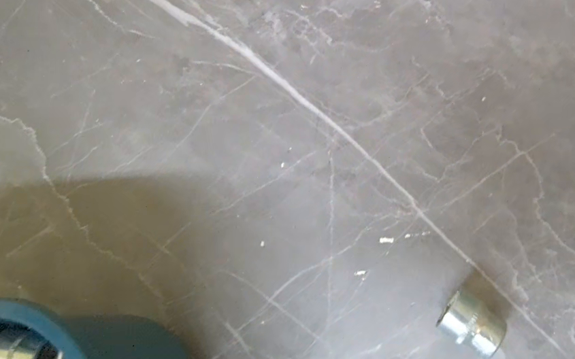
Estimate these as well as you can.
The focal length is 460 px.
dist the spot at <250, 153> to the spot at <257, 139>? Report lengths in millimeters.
7 mm.
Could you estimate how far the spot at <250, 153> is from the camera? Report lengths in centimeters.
23.0 cm.
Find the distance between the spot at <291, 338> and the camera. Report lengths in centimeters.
20.7 cm.
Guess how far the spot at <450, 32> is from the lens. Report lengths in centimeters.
19.9 cm.
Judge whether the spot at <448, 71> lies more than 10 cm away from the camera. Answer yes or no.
Yes.
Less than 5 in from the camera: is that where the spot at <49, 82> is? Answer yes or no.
No.
